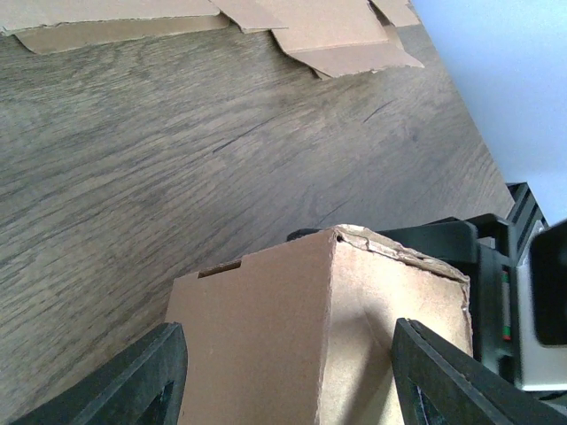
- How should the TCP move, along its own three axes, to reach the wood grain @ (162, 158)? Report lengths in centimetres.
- Left 9 cm, up 0 cm, forward 18 cm
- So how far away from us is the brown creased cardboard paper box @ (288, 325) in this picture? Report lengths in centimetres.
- 10 cm
